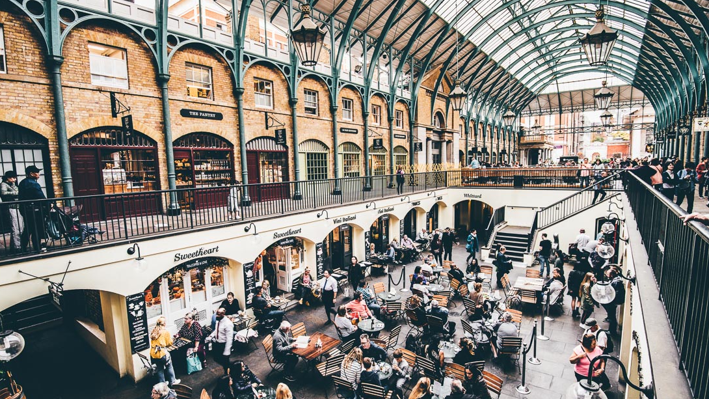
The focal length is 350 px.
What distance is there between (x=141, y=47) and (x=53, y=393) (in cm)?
1002

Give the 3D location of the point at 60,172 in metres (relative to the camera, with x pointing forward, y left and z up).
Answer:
(9.95, 8.38, 0.76)

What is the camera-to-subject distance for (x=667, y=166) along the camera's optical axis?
1012 centimetres

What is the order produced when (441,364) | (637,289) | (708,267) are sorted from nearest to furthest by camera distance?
(708,267)
(637,289)
(441,364)

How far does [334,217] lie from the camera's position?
14300mm

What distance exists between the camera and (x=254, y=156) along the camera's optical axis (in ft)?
50.3

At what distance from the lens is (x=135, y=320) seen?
28.2ft

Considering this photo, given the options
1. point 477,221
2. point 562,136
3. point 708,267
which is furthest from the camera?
point 562,136

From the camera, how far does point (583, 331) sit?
1035cm

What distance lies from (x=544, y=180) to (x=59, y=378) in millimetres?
23977

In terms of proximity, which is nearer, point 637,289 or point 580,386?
point 580,386

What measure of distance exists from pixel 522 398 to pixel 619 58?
37455 millimetres

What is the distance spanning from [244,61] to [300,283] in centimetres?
920

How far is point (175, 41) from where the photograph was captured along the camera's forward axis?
12227 millimetres

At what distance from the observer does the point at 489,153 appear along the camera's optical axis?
3939 cm

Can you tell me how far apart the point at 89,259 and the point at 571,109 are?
176ft

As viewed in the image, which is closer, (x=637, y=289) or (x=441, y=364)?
(x=637, y=289)

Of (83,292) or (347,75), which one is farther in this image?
(347,75)

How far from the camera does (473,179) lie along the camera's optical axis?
2462 cm

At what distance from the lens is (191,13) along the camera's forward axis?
108ft

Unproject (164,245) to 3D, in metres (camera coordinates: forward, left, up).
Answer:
(8.98, 4.87, -1.16)

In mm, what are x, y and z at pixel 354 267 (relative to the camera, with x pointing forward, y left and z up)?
(13044, -2, -2517)

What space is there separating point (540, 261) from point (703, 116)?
11.7 metres
